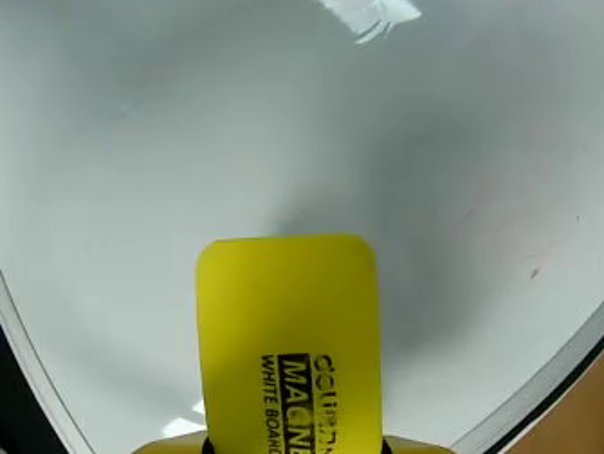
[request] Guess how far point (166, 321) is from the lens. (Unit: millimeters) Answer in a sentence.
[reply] From the viewpoint of this photo, point (166, 321) is 179 millimeters away.
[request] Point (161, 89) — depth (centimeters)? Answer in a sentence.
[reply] Point (161, 89) appears at a camera distance of 20.6 centimeters.
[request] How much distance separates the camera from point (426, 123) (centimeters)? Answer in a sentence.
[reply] Relative to the camera, point (426, 123) sits at a depth of 20.0 centimeters.
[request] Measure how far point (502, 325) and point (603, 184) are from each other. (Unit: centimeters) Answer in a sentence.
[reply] The 3D distance between point (502, 325) and point (603, 184) comes to 12.8 centimeters.
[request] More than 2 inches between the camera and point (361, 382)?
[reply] yes
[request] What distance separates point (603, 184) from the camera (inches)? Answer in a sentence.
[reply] The distance between the lens and point (603, 184) is 7.7 inches.
